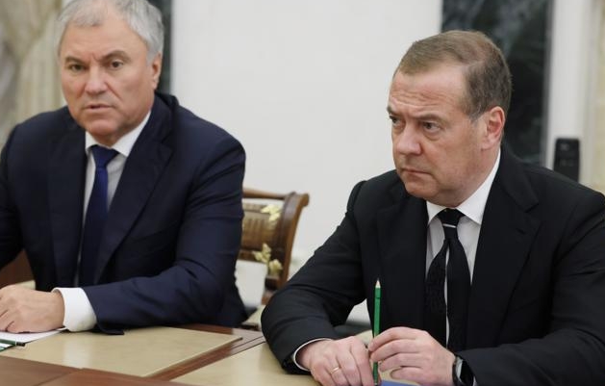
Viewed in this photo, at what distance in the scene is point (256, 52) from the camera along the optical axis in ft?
38.2

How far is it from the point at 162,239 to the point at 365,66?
4.74m

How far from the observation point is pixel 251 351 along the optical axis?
525 cm

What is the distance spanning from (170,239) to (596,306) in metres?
1.85

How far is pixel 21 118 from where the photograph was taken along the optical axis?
12928mm

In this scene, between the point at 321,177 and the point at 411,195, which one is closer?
the point at 411,195

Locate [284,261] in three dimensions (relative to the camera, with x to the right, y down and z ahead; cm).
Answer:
(-6, 22, 744)

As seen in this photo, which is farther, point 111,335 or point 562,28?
point 562,28

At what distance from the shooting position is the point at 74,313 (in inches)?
218

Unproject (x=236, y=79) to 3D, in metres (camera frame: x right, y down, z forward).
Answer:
(-0.34, -0.58, 11.81)

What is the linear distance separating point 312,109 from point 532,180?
19.9 feet

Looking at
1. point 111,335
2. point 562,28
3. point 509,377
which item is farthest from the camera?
point 562,28

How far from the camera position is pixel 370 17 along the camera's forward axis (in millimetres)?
11040

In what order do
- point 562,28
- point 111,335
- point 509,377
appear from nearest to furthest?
point 509,377, point 111,335, point 562,28

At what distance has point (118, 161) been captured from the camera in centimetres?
669

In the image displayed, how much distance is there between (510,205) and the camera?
536cm

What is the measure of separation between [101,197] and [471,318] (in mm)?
1585

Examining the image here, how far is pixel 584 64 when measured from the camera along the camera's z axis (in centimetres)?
1021

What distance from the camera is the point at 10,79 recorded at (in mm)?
13240

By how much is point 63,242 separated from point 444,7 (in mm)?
4351

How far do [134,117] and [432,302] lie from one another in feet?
4.84

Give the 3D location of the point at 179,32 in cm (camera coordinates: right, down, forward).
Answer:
(-64, -84, 1202)

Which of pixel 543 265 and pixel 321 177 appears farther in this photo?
pixel 321 177
